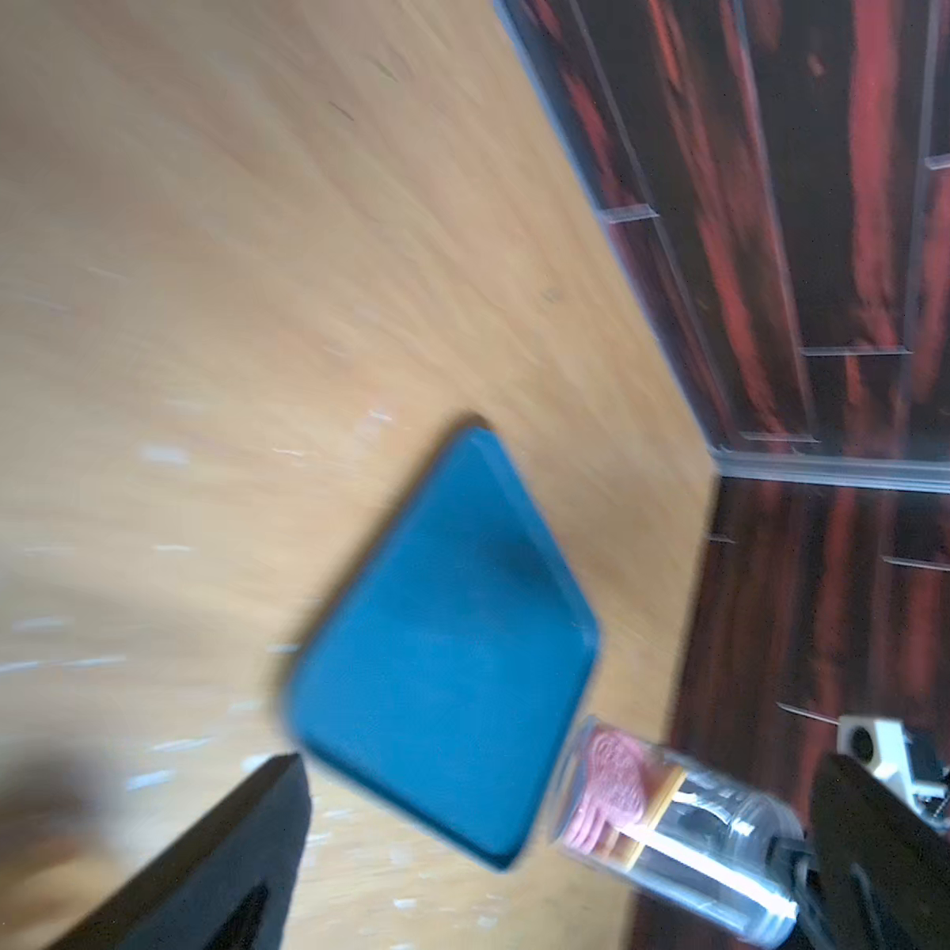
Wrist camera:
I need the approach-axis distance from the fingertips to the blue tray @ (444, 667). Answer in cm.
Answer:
about 22.1 cm
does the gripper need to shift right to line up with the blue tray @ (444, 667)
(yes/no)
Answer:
no
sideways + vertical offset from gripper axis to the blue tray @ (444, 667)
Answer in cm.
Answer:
7.5 cm left / 19.6 cm down
